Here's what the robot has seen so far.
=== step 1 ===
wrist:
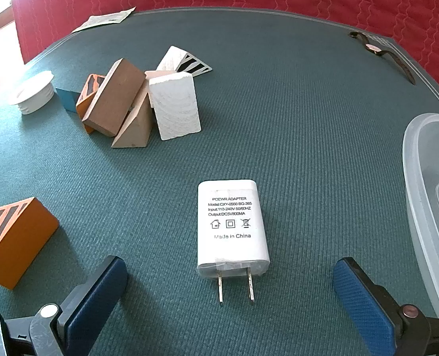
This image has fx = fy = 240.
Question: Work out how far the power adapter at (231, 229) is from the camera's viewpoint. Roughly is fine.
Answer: 10 centimeters.

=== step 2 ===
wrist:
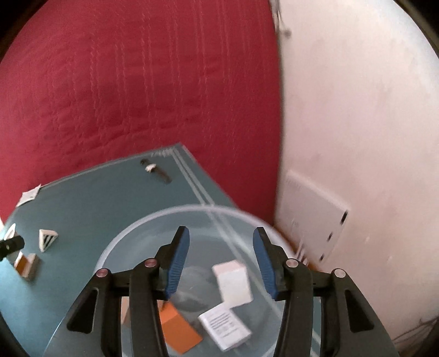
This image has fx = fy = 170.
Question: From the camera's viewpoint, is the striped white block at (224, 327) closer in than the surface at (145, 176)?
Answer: Yes.

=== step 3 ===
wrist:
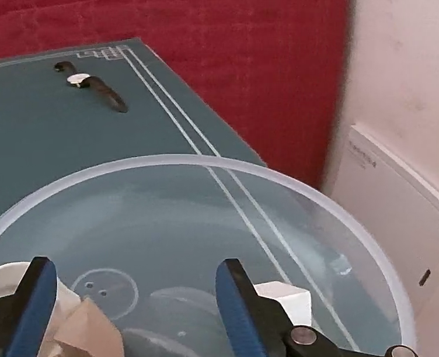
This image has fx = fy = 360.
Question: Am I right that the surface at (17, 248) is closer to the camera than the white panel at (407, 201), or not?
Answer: Yes.

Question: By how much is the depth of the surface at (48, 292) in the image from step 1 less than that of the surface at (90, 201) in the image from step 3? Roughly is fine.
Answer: 11 centimeters.

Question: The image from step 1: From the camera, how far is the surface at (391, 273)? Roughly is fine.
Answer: 10 centimeters.

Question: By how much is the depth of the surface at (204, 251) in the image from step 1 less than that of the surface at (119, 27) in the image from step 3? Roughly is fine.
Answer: 46 centimeters.

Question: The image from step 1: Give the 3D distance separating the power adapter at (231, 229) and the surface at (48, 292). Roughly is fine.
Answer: 11 centimeters.

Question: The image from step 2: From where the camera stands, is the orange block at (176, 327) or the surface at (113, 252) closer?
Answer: The orange block at (176, 327).

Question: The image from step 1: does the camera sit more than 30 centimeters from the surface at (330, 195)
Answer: No.

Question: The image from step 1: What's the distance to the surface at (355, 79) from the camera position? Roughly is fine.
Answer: 23 centimeters.

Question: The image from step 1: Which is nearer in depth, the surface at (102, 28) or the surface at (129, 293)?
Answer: The surface at (129, 293).

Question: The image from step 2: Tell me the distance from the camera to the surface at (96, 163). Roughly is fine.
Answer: 50 centimeters.

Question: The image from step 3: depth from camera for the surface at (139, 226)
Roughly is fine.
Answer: 22 centimeters.

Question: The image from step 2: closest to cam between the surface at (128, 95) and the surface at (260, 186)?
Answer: The surface at (128, 95).

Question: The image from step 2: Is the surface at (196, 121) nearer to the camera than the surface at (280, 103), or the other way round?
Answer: The surface at (196, 121).

